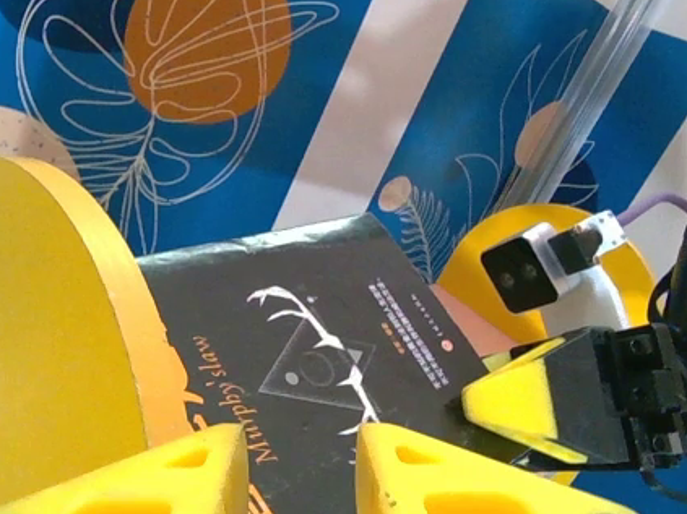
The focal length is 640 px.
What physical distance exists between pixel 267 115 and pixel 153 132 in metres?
0.117

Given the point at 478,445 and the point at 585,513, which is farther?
the point at 478,445

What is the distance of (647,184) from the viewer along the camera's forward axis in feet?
2.752

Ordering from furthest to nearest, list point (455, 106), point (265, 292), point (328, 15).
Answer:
point (455, 106)
point (328, 15)
point (265, 292)

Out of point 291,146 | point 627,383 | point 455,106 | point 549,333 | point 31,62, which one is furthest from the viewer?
point 455,106

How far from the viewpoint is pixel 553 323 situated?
0.375m

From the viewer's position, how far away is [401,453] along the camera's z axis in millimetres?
83

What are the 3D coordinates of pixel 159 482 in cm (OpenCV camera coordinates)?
(-2.1, 2.6, 7.3)

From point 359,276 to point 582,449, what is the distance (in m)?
0.125

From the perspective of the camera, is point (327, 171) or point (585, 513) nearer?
point (585, 513)

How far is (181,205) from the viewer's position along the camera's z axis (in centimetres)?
62.0

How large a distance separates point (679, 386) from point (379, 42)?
0.458 meters

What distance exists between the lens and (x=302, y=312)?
29.0 cm

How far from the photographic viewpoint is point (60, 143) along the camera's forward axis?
0.515 m

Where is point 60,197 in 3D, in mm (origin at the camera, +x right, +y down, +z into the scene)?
(-77, -16, 167)

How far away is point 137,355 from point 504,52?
0.718 m

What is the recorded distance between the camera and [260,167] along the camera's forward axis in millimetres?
651

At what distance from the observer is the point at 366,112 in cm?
69.3

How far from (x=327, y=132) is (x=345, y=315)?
40.7cm

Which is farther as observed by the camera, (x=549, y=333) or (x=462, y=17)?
(x=462, y=17)

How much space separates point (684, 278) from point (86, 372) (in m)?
0.329

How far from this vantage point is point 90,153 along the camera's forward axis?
0.535m

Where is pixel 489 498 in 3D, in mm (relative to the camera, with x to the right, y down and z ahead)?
(16, 27, 73)
